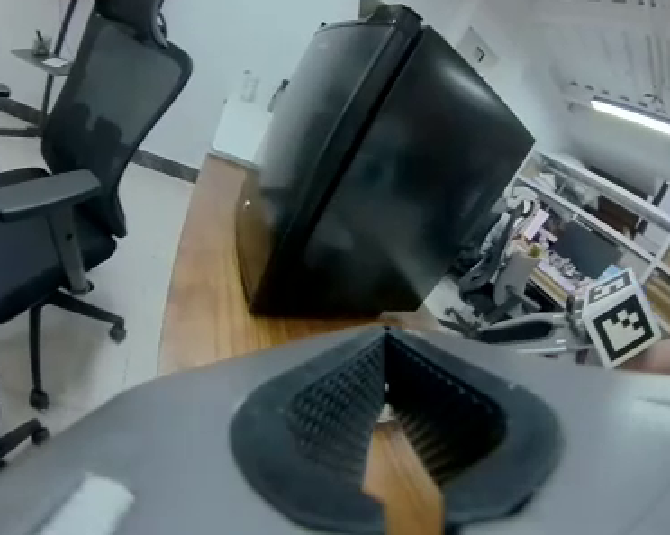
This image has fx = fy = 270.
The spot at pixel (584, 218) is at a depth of 228.5 cm.
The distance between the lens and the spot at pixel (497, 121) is 33.5 cm.
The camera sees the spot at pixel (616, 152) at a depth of 233.4 cm.
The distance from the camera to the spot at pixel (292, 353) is 9.6 cm.
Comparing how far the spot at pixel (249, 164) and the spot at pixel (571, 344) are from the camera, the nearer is the spot at pixel (571, 344).
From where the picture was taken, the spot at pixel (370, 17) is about 25.7 cm away.
